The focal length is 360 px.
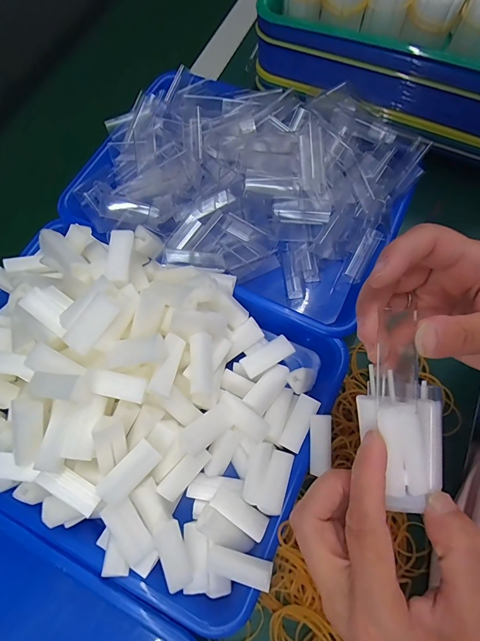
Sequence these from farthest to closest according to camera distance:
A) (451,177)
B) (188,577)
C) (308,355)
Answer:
(451,177) > (308,355) > (188,577)

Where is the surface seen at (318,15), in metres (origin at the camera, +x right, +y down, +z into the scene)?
(0.077, -0.298, 0.348)

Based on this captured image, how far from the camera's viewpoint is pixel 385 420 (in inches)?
7.13

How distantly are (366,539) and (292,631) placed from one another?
6.74 inches

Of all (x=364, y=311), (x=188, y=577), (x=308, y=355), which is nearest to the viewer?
(x=364, y=311)

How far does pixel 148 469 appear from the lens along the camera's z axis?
26.3 cm

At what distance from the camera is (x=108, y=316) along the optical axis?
0.26 meters

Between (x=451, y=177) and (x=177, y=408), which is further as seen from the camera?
(x=451, y=177)

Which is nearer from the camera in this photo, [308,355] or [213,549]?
[213,549]

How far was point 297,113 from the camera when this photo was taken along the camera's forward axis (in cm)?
36.8

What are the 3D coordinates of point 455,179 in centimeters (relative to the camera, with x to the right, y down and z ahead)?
(24.5, -16.0, 40.6)

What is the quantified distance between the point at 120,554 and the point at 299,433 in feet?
0.51

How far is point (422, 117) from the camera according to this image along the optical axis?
0.36 metres

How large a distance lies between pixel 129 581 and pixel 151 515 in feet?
0.15

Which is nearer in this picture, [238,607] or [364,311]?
[364,311]

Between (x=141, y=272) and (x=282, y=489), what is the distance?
21.4 cm

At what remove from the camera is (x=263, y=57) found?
1.275 feet

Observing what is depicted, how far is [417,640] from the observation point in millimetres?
152

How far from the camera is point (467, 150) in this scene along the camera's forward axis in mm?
373

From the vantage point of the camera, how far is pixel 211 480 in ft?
0.95

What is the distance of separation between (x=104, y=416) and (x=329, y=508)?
0.531ft

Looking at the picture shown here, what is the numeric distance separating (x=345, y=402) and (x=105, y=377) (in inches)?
7.88

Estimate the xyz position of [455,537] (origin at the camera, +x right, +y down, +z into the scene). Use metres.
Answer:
(0.097, 0.098, 0.161)
